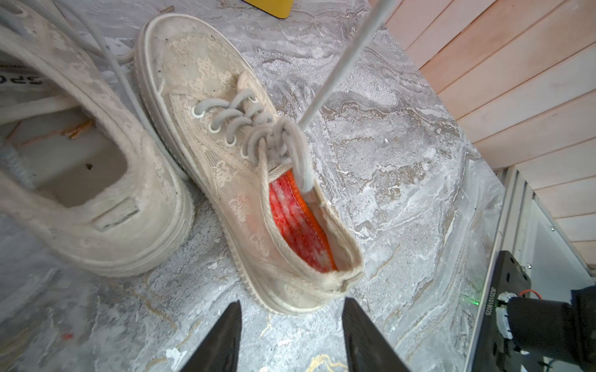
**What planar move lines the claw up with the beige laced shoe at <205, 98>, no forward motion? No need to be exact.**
left 0.06 meters; up 0.08 meters

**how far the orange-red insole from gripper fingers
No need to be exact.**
about 0.05 meters

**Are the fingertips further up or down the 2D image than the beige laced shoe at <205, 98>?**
down

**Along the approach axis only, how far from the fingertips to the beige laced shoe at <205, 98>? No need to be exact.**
about 0.10 meters

